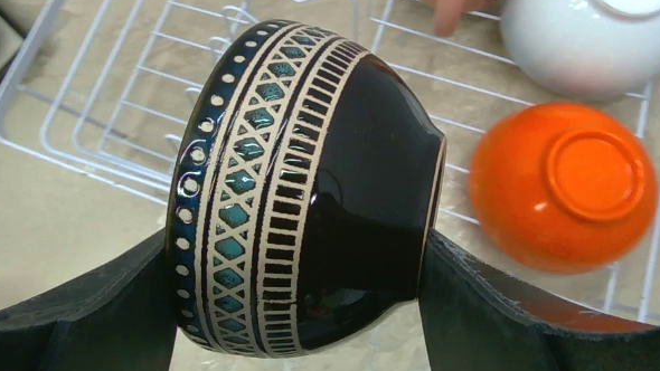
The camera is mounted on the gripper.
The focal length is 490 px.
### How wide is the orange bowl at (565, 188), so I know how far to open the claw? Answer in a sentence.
The real width of the orange bowl at (565, 188) is roughly 98mm.

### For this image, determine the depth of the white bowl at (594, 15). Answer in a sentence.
In camera coordinates, the white bowl at (594, 15) has a depth of 292mm.

